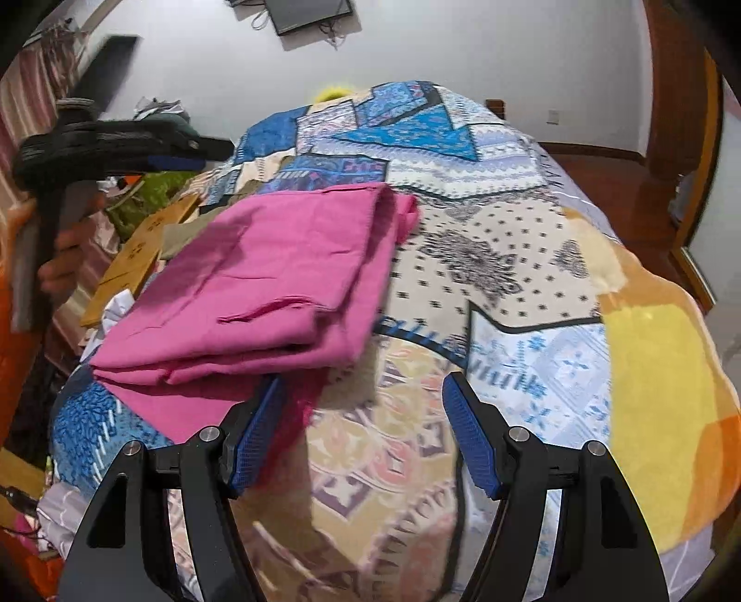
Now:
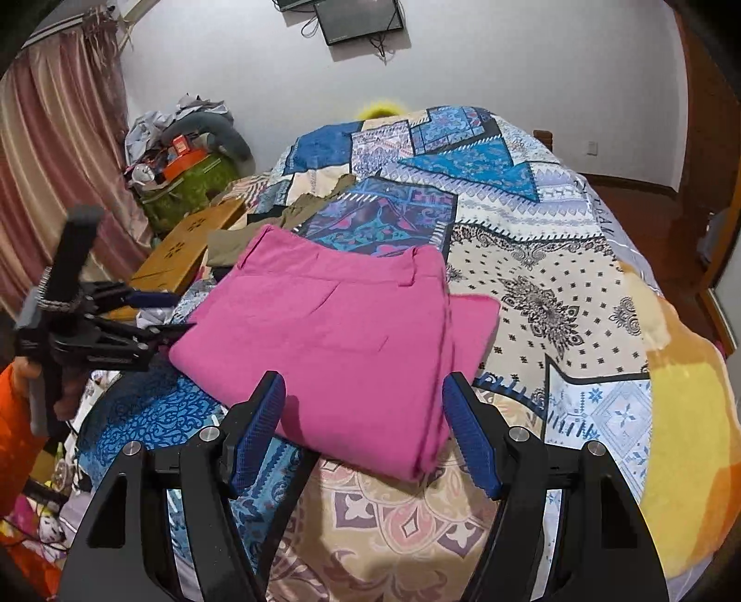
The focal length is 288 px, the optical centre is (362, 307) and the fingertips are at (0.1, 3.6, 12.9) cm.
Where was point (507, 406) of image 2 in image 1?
[408, 350]
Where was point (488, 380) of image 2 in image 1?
[385, 324]
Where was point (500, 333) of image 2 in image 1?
[409, 279]
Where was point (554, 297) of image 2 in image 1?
[488, 248]
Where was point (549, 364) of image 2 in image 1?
[474, 311]
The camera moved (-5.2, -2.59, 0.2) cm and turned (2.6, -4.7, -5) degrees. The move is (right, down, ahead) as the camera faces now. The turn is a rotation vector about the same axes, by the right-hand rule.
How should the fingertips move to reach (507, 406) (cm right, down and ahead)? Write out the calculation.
Match in image 1: (408, 350)
Lens distortion: too large to triangulate
Depth by eye ≈ 14.8 cm
Right of the camera ≈ 8.7 cm
Down from the camera ≈ 5.9 cm
From the fingertips = (right, down, depth) − fingertips = (8.7, 5.9, 14.8) − (0.1, 3.6, 12.9) = (8.6, 2.3, 1.9) cm
Is that point where the fingertips would close? no
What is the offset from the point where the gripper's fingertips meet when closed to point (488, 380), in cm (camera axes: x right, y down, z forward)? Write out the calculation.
Match in image 1: (385, 324)
Lens distortion: too large to triangulate
Depth by eye ≈ 16.1 cm
Right of the camera ≈ 7.8 cm
Down from the camera ≈ 4.5 cm
From the fingertips = (right, down, depth) − fingertips = (7.8, 4.5, 16.1) − (0.1, 3.6, 12.9) = (7.7, 0.9, 3.2) cm
Is that point where the fingertips would close? no
